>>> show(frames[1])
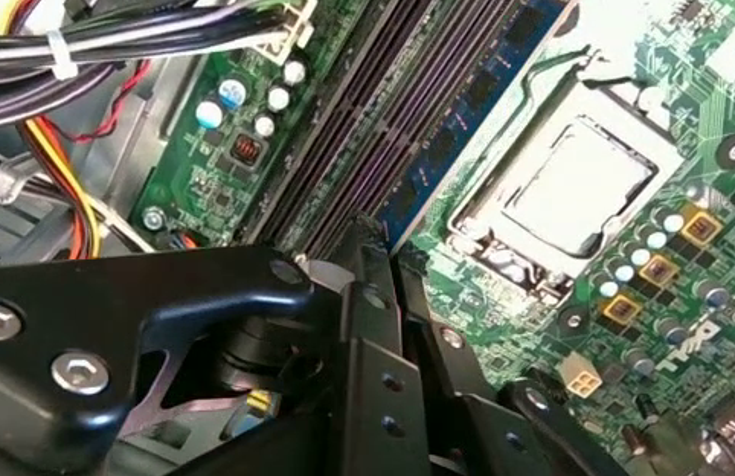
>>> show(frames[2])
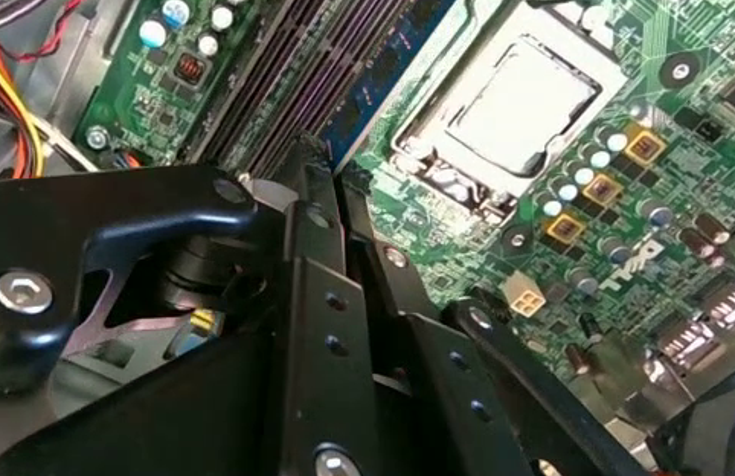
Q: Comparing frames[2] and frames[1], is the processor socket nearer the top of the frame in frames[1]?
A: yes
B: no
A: B: no
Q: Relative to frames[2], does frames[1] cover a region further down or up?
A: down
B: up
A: B: up
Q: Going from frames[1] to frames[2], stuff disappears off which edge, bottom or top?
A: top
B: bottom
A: A: top
